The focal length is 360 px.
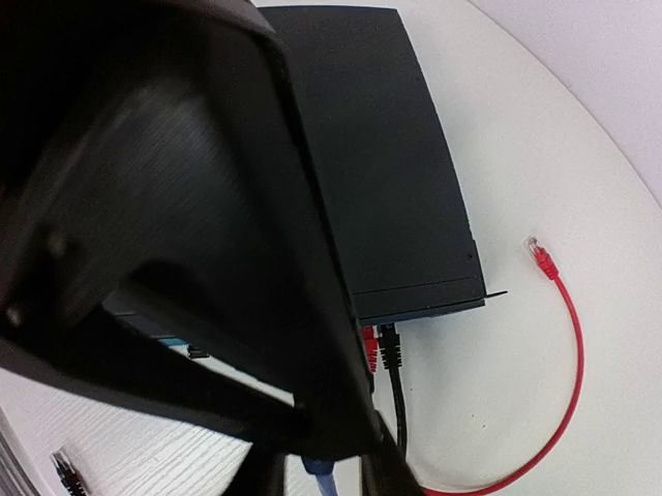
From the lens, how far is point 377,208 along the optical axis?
0.761ft

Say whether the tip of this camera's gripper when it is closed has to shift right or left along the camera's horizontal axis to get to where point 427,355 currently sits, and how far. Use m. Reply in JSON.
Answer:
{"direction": "right", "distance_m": 0.079}

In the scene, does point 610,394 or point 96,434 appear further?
point 610,394

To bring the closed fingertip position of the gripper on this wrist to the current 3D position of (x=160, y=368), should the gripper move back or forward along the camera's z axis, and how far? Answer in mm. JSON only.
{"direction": "back", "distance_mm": 39}

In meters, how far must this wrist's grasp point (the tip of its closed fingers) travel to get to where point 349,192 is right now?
0.17

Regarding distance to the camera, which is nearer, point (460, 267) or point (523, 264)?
point (460, 267)

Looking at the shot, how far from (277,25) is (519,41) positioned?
331mm

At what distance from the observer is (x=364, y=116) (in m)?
0.25

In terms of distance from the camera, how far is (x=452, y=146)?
306 millimetres

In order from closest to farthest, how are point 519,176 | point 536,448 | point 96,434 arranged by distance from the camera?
point 96,434 < point 536,448 < point 519,176

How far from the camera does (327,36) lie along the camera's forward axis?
0.27m

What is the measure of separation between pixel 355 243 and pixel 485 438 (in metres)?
0.19

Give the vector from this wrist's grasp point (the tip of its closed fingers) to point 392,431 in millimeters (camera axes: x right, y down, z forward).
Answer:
(51, 80, 138)

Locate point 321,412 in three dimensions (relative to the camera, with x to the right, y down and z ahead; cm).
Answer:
(0.0, 3.0, 6.1)

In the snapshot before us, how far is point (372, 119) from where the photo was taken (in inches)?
9.93

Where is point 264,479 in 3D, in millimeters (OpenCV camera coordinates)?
(-12, 48, 63)

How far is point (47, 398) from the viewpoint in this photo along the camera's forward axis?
0.21 metres

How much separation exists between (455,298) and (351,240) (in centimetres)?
7.9

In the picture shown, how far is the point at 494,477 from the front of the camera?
8.95 inches

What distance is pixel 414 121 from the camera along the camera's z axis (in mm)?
256

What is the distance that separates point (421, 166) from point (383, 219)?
5.3cm

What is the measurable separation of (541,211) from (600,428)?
0.751 feet

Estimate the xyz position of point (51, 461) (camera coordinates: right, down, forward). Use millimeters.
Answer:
(-221, 173, 193)

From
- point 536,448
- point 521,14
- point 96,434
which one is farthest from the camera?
point 521,14

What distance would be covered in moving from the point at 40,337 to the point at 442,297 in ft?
0.71

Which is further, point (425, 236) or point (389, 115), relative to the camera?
point (389, 115)

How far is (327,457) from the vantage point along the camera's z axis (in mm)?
72
